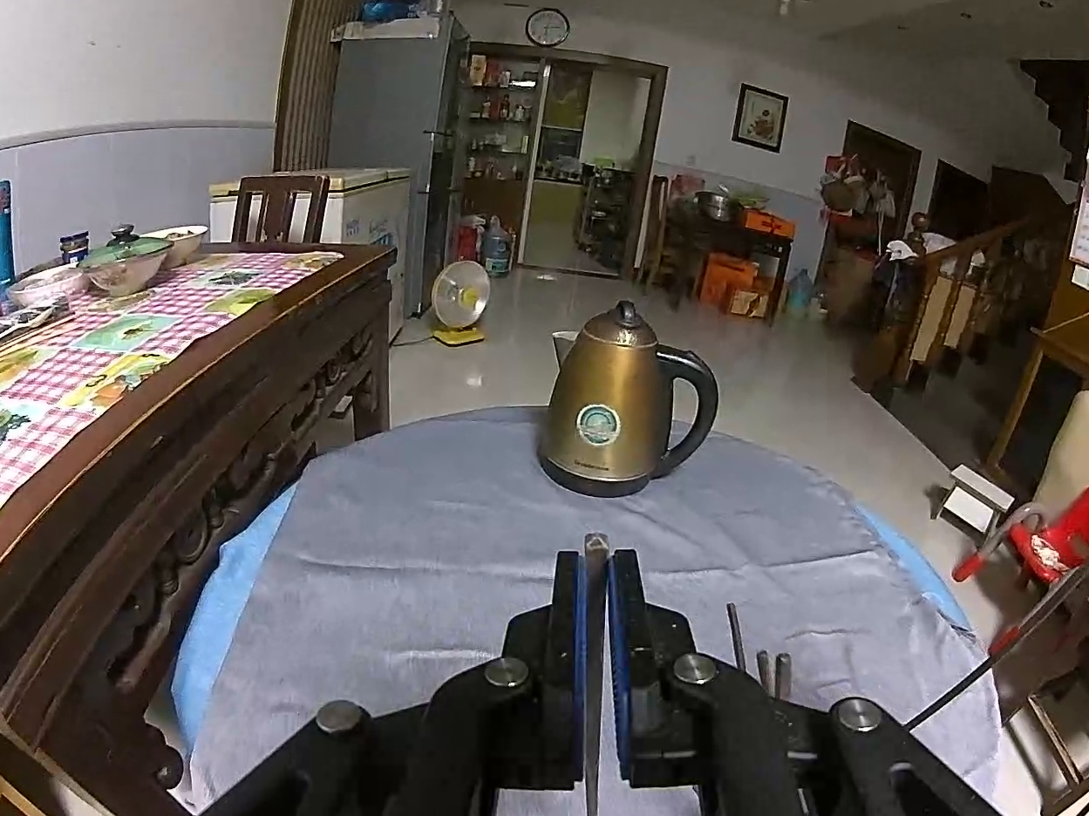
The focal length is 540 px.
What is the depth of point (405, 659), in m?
0.414
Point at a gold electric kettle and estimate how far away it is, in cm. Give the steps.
Location: (604, 433)
Opposite edges: (561, 484), (672, 348)
Size in pixels = sqrt((672 - 561)**2 + (484 - 348)**2) = 176 px
True size ~ 22.1 cm
Distance = focal length * true size / size in pixels = 540 * 22.1 / 176 = 67.8 cm
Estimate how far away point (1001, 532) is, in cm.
140.4
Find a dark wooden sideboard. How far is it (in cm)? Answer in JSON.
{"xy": [134, 508], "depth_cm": 31.0}
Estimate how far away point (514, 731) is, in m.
0.069
